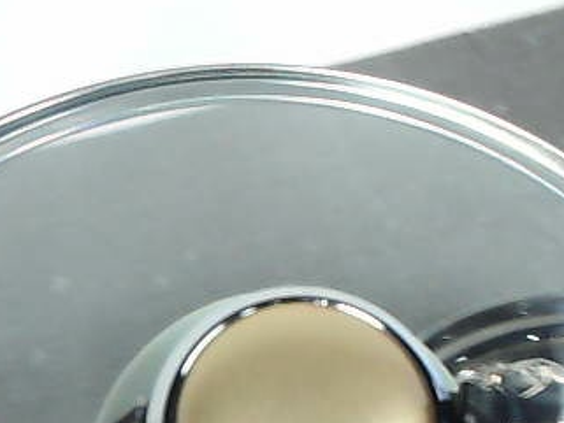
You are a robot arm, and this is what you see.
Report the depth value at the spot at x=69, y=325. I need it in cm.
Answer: 59.5 centimeters
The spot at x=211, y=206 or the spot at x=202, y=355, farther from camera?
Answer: The spot at x=211, y=206
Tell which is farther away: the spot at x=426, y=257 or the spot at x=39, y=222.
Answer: The spot at x=39, y=222
